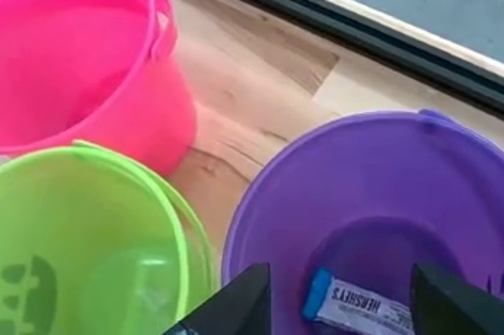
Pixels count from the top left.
- To push the green cup near (63, 267) away from the gripper, which side of it should your hand go on, right or left, as seen from the camera?
- right
- Suppose someone rolled the green cup near (63, 267) directly at the purple cup near (389, 192). Would it head toward the right or left of the photo?
- right
